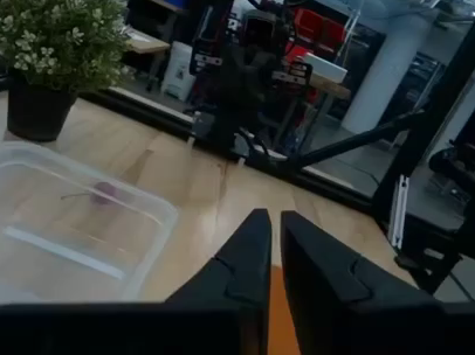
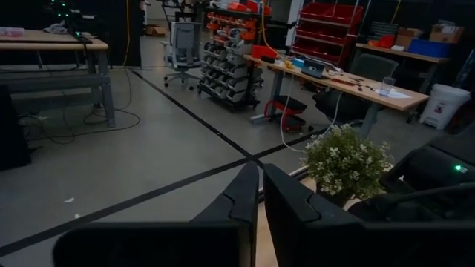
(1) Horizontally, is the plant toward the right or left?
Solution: right
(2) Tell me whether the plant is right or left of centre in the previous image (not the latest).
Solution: left
